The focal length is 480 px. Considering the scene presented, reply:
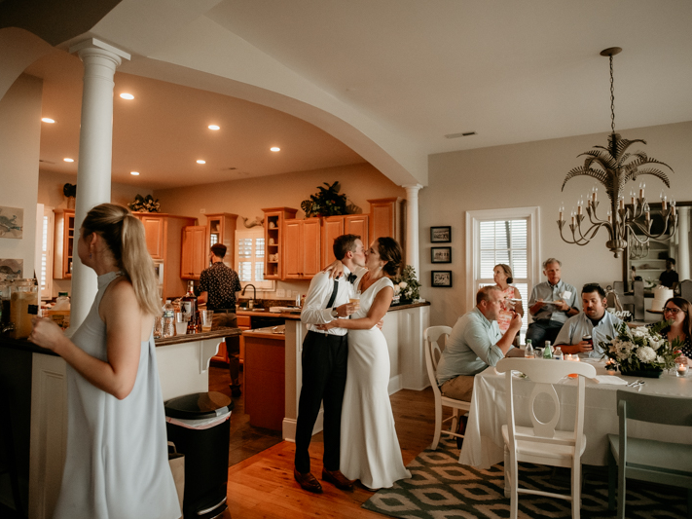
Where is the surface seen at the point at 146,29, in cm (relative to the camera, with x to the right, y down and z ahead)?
(-105, -121, 253)

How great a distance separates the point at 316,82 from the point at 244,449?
10.5 ft

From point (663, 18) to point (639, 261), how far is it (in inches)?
120

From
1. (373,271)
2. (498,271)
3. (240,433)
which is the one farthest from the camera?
(498,271)

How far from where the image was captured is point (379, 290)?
3.09 m

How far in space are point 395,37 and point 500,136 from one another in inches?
111

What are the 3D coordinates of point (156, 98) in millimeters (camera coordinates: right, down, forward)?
(-1844, -1560, 4664)

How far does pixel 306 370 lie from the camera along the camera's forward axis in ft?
9.84

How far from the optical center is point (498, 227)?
248 inches

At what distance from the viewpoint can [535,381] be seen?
267cm

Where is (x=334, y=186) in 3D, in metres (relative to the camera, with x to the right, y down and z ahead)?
(-0.18, -1.14, 7.54)

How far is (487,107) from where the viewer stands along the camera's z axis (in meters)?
4.92

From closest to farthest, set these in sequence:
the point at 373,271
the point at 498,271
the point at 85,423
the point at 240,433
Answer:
the point at 85,423
the point at 373,271
the point at 240,433
the point at 498,271

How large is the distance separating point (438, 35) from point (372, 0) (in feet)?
2.19

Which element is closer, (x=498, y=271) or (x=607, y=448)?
(x=607, y=448)

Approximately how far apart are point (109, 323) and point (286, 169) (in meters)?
6.69

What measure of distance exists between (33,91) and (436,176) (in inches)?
184

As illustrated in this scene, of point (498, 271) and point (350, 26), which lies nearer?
point (350, 26)

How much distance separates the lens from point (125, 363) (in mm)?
1436

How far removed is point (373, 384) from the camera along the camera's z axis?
299cm

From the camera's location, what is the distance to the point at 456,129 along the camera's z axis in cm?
564

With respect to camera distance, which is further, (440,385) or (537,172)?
(537,172)

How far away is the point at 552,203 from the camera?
594cm
